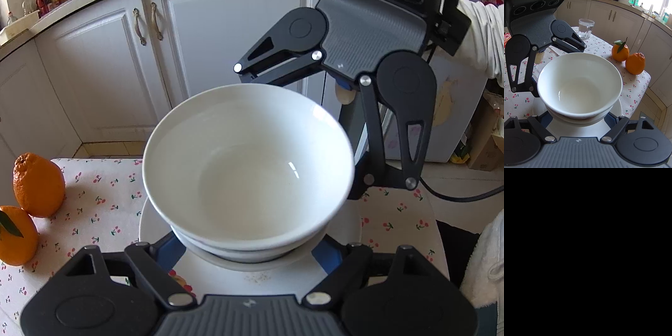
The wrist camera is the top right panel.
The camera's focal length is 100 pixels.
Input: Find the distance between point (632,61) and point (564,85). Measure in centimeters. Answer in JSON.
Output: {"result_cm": 28.6}
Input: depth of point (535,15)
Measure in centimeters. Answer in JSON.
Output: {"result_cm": 11.2}
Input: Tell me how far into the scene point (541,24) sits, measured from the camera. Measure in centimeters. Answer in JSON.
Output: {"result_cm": 12.7}
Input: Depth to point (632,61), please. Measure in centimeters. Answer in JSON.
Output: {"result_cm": 33.1}
